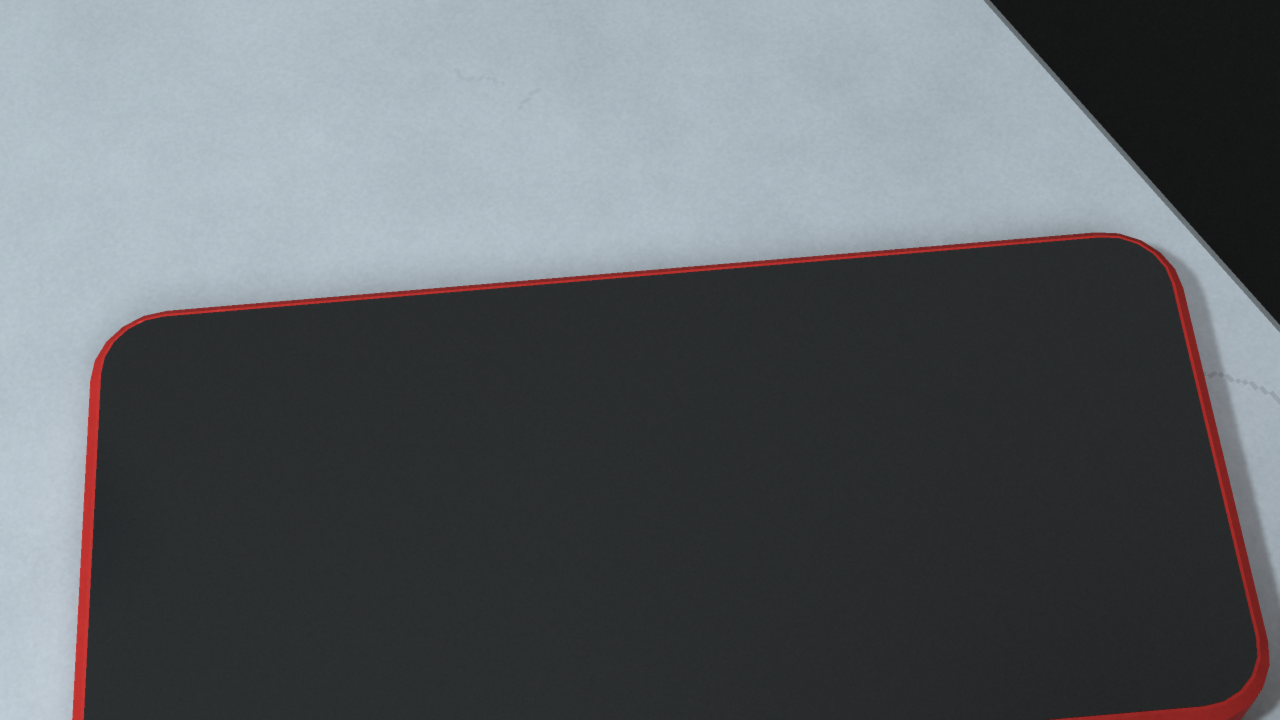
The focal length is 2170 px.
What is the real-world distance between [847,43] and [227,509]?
0.411 feet

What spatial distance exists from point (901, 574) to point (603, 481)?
4.3 centimetres

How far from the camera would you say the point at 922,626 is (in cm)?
29.1

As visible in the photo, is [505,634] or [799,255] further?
[799,255]

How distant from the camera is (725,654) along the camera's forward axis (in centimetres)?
29.0

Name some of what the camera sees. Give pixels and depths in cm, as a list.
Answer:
- phone (674, 499): 30.2 cm

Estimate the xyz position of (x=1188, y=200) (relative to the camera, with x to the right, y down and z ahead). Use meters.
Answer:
(0.267, -0.078, 1.057)

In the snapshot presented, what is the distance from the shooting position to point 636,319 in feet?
1.038

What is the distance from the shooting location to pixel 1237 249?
40.87 inches

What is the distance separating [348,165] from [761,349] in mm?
75

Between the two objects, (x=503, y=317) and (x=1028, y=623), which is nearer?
(x=1028, y=623)

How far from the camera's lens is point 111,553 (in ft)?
0.985

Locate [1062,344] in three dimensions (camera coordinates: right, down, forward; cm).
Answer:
(6.1, -0.2, 31.2)

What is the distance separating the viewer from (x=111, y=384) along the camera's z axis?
31.4cm

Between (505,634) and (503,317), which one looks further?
(503,317)

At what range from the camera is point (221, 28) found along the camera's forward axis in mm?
356

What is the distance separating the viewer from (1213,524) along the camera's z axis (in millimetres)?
297

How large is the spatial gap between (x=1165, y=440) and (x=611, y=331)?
0.080 m
